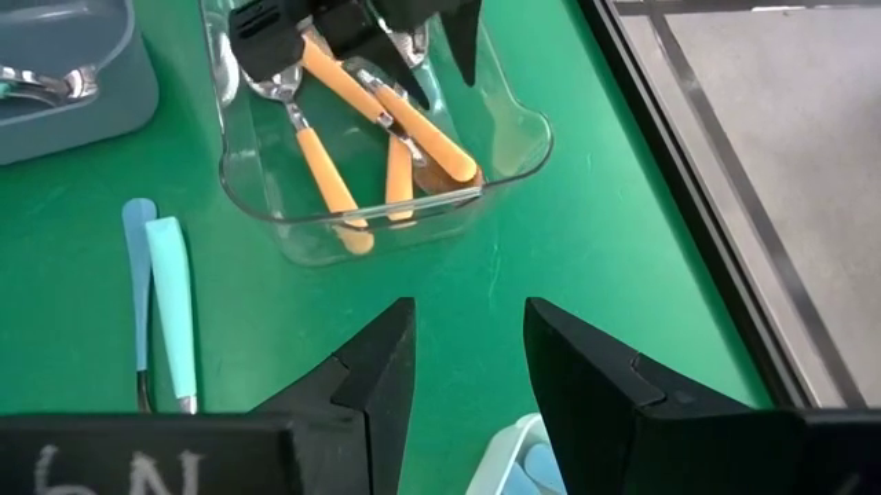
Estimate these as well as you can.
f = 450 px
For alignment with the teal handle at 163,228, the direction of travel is left.
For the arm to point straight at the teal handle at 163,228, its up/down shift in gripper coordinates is 0.032 metres down.
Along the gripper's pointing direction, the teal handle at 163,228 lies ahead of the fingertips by 0.165 metres.
